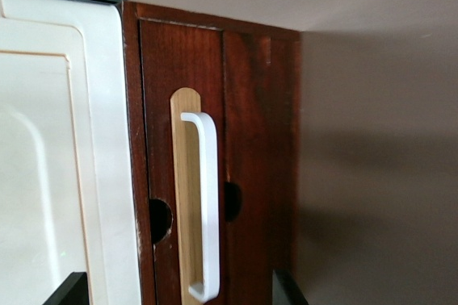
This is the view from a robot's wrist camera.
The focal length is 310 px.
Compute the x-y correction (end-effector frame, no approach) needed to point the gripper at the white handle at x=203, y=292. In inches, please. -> 0.6 inches to the right; 3.3 inches down
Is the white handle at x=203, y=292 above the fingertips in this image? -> no
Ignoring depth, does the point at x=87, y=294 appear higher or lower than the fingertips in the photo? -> lower
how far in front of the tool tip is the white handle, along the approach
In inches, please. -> approximately 4.1 inches
